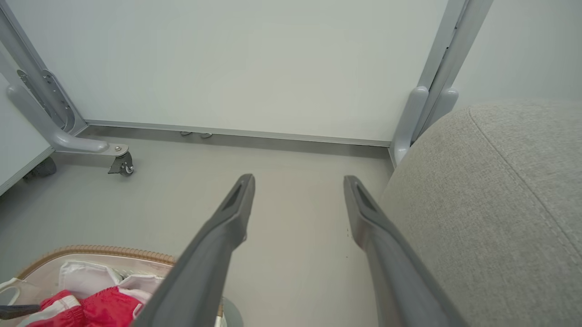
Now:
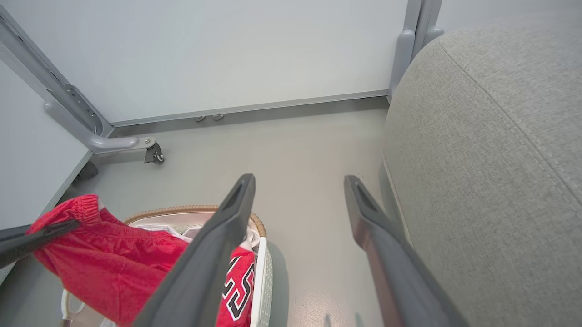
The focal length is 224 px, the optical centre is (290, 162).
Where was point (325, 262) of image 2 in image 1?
out of view
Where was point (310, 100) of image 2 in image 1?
[308, 138]
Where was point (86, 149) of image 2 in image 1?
[47, 144]
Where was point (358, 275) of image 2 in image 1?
out of view
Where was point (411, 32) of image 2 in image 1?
[425, 89]
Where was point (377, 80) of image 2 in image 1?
[380, 130]
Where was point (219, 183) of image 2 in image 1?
[188, 212]
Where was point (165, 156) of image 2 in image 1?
[135, 167]
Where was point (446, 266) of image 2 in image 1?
out of view
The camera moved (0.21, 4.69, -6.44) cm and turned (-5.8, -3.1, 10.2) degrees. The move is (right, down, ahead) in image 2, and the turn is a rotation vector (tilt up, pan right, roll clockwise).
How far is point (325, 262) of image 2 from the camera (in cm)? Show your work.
Same point in image 1: out of view, so can't triangulate
Depth ≈ 44.1 cm
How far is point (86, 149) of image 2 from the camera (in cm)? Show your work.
Same point in image 1: (47, 144)
Lens distortion: too large to triangulate
Depth ≈ 65.7 cm
